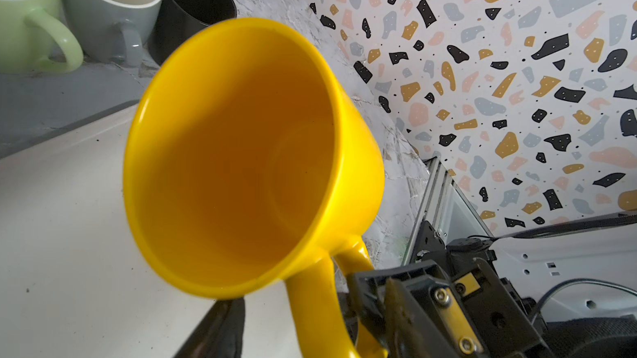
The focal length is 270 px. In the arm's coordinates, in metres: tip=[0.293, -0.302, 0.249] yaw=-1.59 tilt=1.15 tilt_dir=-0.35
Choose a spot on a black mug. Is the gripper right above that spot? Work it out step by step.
Black mug: at (197, 4)
Spot straight below the gripper: (313, 302)
Error right in the image ≈ -0.063 m
Error up in the image ≈ 0.325 m
Image right, in the arm's axes = (cos(yaw), sin(yaw)) = (cos(-1.59), sin(-1.59)) = (-0.019, -1.000)
Image up, in the arm's axes = (-sin(yaw), cos(yaw)) = (1.000, -0.019)
Move = error right * image right + error up * image up = -0.063 * (-0.019, -1.000) + 0.325 * (1.000, -0.019) = (0.326, 0.057) m
Target = tip + move = (0.293, -0.302) + (0.326, 0.057) = (0.619, -0.245) m
Length of the move = sqrt(0.326^2 + 0.057^2) = 0.331 m
Lined up (within 0.02 m)? 0.331 >= 0.02, so no
